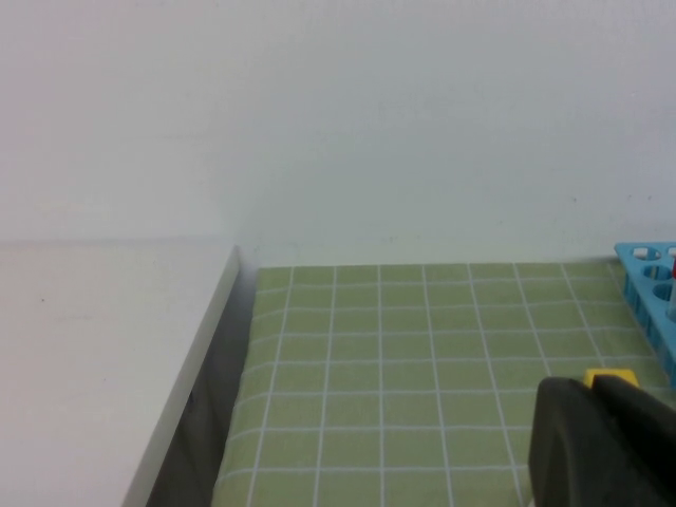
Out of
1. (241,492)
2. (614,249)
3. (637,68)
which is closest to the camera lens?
(241,492)

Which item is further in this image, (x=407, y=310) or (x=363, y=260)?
(x=363, y=260)

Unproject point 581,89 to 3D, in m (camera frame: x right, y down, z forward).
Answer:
(0.233, -0.165, 0.625)

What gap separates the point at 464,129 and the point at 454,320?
19.5cm

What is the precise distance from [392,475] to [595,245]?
37.4 centimetres

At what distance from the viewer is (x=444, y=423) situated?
0.535m

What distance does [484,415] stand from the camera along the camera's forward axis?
0.538 m

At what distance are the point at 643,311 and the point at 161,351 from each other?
44.9 cm

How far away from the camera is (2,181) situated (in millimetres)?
739

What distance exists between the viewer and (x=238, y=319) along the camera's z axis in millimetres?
783

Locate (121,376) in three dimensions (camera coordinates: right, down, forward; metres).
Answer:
(-0.186, 0.100, 0.553)

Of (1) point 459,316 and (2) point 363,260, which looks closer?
(1) point 459,316

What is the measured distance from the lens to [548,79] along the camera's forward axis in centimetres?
62.3

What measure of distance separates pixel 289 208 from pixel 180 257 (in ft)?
0.442

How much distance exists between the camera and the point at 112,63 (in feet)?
2.149

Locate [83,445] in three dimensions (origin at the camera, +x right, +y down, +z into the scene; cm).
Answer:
(-19.2, 14.0, 48.7)

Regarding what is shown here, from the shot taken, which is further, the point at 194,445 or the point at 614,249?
the point at 194,445

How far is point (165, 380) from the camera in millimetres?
544

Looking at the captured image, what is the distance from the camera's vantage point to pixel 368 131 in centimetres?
66.7

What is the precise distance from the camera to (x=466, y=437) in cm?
51.9

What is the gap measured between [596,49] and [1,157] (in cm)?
63.3

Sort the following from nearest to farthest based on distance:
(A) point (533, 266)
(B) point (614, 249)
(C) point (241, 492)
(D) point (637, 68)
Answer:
1. (C) point (241, 492)
2. (D) point (637, 68)
3. (B) point (614, 249)
4. (A) point (533, 266)

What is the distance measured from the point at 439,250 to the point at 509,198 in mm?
98
